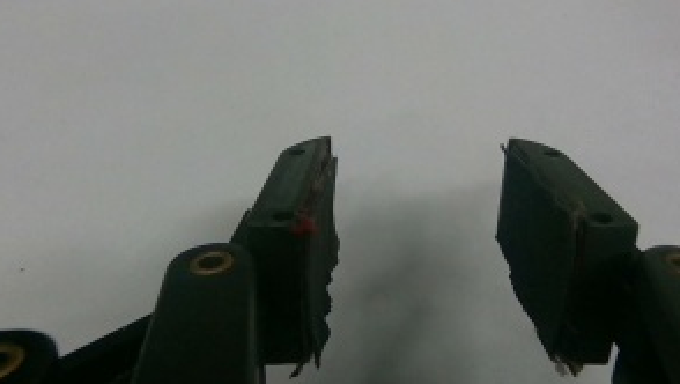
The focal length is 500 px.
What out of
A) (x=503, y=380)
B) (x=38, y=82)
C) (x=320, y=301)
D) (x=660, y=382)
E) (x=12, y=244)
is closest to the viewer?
(x=660, y=382)

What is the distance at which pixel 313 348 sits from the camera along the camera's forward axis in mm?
82

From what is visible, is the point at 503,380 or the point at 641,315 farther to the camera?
the point at 503,380

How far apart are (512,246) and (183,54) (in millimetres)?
129

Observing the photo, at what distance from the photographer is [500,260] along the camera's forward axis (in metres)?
0.131

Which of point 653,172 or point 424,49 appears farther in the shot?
point 424,49

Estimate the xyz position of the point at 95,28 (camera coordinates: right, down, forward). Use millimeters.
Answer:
(-86, -58, 180)

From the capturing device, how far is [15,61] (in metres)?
0.173

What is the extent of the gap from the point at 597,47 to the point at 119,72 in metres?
0.164

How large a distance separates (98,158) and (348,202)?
0.246 ft

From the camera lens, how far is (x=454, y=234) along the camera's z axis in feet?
0.442

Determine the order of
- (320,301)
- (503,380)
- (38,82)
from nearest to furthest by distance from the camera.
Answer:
(320,301), (503,380), (38,82)

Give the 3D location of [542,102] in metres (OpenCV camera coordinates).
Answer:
(0.065, -0.029, 0.156)

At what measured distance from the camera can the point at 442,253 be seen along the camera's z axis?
0.433 ft

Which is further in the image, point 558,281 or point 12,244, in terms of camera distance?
point 12,244

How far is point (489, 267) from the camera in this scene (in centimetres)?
13.0

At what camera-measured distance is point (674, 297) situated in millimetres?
60

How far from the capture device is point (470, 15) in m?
0.178

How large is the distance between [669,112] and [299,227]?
5.48 inches

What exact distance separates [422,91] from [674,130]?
80mm

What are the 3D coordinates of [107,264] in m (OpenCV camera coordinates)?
(-0.060, 0.019, 0.134)

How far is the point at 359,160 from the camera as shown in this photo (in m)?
0.147

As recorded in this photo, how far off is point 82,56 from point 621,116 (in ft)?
0.587
